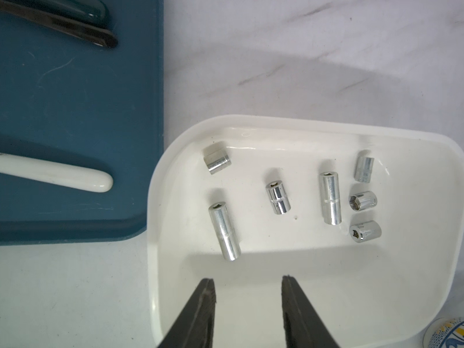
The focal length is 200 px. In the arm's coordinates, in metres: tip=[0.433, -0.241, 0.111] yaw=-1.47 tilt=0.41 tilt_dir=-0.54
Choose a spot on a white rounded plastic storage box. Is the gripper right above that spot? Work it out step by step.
White rounded plastic storage box: at (375, 286)
Going straight down, the gripper lands at: (218, 224)
Offset right in the image ≈ 0.159 m
Offset up in the image ≈ -0.074 m
Image right, in the arm's axes = (cos(yaw), sin(yaw)) = (cos(-1.47), sin(-1.47)) = (0.101, -0.995)
Image up, in the arm's axes = (-sin(yaw), cos(yaw)) = (0.995, 0.101)
Move = offset right × image right + offset up × image up = 0.159 × (0.101, -0.995) + (-0.074) × (0.995, 0.101) = (-0.058, -0.166) m
Goal = tip + move = (0.433, -0.241) + (-0.058, -0.166) = (0.375, -0.407) m
Length of the move = √((-0.058)² + (-0.166)²) = 0.176 m
Lined up (within 0.02 m)? 0.176 ≥ 0.02, so no
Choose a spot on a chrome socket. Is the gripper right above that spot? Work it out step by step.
Chrome socket: at (365, 231)
Going straight down, the gripper lands at: (218, 224)
Offset right in the image ≈ 0.150 m
Offset up in the image ≈ -0.020 m
Image right, in the arm's axes = (cos(yaw), sin(yaw)) = (cos(-1.47), sin(-1.47)) = (0.101, -0.995)
Image up, in the arm's axes = (-sin(yaw), cos(yaw)) = (0.995, 0.101)
Move = offset right × image right + offset up × image up = 0.150 × (0.101, -0.995) + (-0.020) × (0.995, 0.101) = (-0.005, -0.151) m
Goal = tip + move = (0.433, -0.241) + (-0.005, -0.151) = (0.428, -0.392) m
Length of the move = √((-0.005)² + (-0.151)²) = 0.151 m
Lined up (within 0.02 m)? 0.151 ≥ 0.02, so no
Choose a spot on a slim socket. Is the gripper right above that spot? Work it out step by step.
Slim socket: at (327, 178)
Going straight down, the gripper lands at: (218, 224)
Offset right in the image ≈ 0.103 m
Offset up in the image ≈ 0.033 m
Image right, in the arm's axes = (cos(yaw), sin(yaw)) = (cos(-1.47), sin(-1.47)) = (0.101, -0.995)
Image up, in the arm's axes = (-sin(yaw), cos(yaw)) = (0.995, 0.101)
Move = offset right × image right + offset up × image up = 0.103 × (0.101, -0.995) + 0.033 × (0.995, 0.101) = (0.043, -0.099) m
Goal = tip + move = (0.433, -0.241) + (0.043, -0.099) = (0.476, -0.340) m
Length of the move = √(0.043² + (-0.099)²) = 0.108 m
Lined up (within 0.02 m)? 0.108 ≥ 0.02, so no
